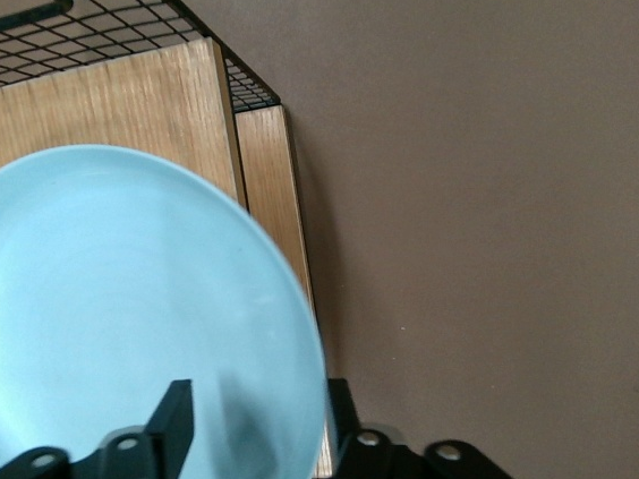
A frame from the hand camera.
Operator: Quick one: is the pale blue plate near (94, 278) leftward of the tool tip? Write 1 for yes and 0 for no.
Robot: 1
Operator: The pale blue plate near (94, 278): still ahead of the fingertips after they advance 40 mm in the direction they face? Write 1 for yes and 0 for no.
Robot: 0
